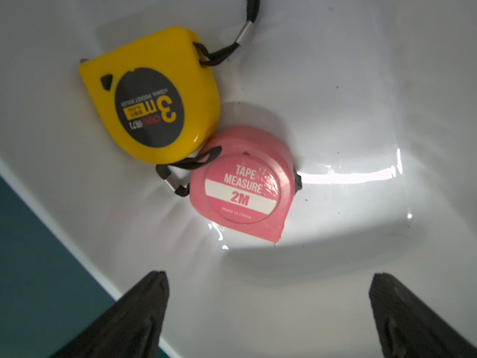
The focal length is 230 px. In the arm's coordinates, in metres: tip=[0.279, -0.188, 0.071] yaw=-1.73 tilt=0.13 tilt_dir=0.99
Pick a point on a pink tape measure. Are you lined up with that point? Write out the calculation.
Pink tape measure: pixel (241, 187)
Going straight down, the gripper lands at: (278, 222)
Error right in the picture ≈ -0.021 m
Error up in the picture ≈ 0.021 m
Picture right, in the arm's axes = (cos(yaw), sin(yaw)) = (cos(-1.73), sin(-1.73)) = (-0.159, -0.987)
Picture up, in the arm's axes = (-sin(yaw), cos(yaw)) = (0.987, -0.159)
Move = error right × picture right + error up × picture up = -0.021 × (-0.159, -0.987) + 0.021 × (0.987, -0.159) = (0.024, 0.017) m
Goal = tip + move = (0.279, -0.188) + (0.024, 0.017) = (0.303, -0.171) m
Length of the move = √(0.024² + 0.017²) = 0.029 m
Lined up (within 0.02 m)? 0.029 ≥ 0.02, so no
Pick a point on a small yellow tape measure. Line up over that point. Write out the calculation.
Small yellow tape measure: pixel (152, 102)
Going straight down, the gripper lands at: (278, 222)
Error right in the picture ≈ -0.060 m
Error up in the picture ≈ 0.064 m
Picture right, in the arm's axes = (cos(yaw), sin(yaw)) = (cos(-1.73), sin(-1.73)) = (-0.159, -0.987)
Picture up, in the arm's axes = (-sin(yaw), cos(yaw)) = (0.987, -0.159)
Move = error right × picture right + error up × picture up = -0.060 × (-0.159, -0.987) + 0.064 × (0.987, -0.159) = (0.073, 0.049) m
Goal = tip + move = (0.279, -0.188) + (0.073, 0.049) = (0.352, -0.139) m
Length of the move = √(0.073² + 0.049²) = 0.088 m
Already lined up (within 0.02 m)? 0.088 ≥ 0.02, so no
